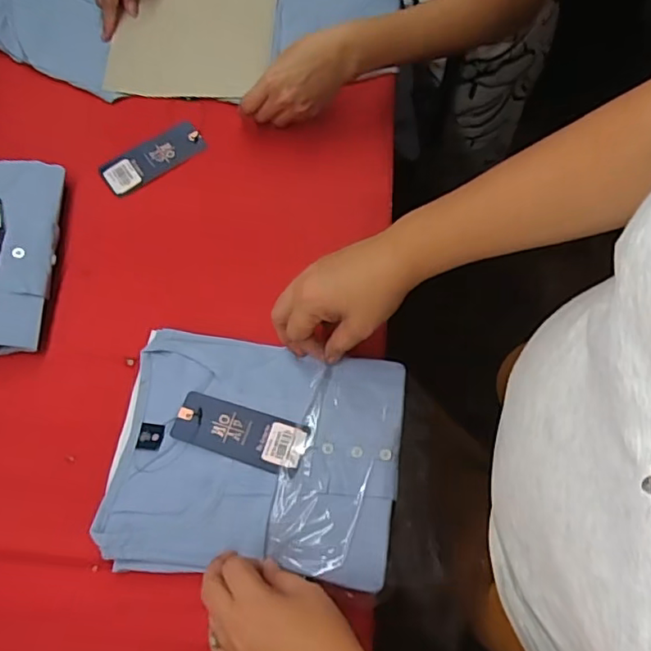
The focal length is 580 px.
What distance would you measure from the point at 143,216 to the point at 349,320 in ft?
0.938

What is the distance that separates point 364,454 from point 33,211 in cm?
41.8

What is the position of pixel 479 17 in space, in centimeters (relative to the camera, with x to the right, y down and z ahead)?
(16.8, -33.6, 62.8)

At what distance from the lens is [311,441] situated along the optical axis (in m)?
0.516

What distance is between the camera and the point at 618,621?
0.736 feet

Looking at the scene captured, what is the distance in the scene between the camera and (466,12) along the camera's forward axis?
62.0 centimetres

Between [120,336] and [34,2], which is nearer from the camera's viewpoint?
[120,336]

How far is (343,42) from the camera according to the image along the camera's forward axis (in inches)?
23.96

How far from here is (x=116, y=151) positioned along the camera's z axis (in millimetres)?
673

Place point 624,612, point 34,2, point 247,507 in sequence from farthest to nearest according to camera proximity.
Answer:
1. point 34,2
2. point 247,507
3. point 624,612

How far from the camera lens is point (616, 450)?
25.8 cm

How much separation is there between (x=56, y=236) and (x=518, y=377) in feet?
1.566

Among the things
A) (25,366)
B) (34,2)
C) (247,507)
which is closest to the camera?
(247,507)

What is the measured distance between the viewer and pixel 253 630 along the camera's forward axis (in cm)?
41.1

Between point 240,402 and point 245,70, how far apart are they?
1.637ft

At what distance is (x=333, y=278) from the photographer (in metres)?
0.486

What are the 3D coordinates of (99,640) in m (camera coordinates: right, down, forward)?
(-0.193, 0.269, 0.490)

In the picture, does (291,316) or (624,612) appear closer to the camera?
(624,612)

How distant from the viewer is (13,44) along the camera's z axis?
0.708 metres

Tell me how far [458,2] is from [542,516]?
1.771ft

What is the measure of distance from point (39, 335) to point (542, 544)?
0.485 meters

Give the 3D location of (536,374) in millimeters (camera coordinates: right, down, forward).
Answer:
(137, 32, 373)

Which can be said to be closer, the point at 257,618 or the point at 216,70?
the point at 257,618
